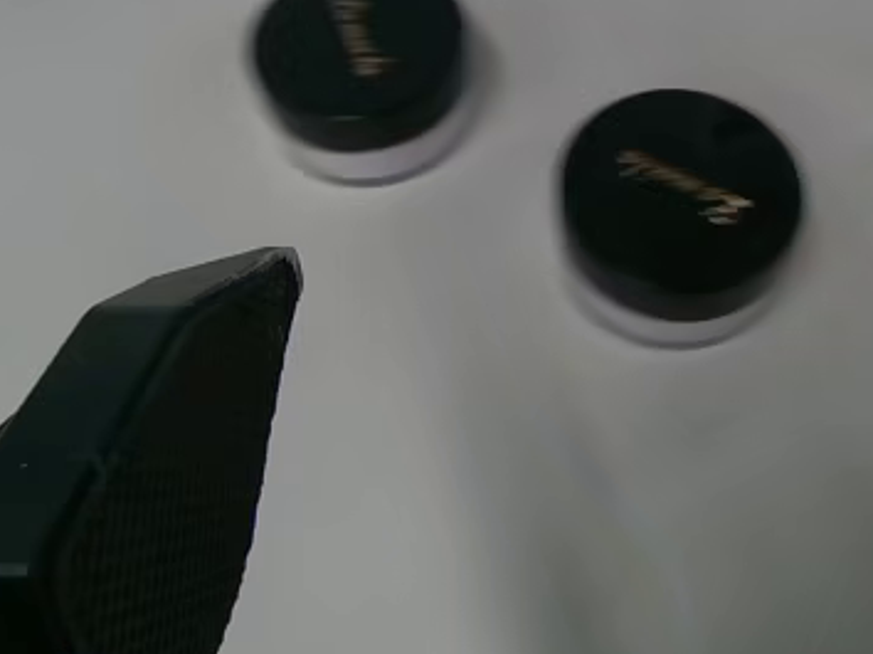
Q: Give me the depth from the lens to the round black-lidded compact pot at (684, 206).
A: 19.6 cm
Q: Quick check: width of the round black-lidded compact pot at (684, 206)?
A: 4.8 cm
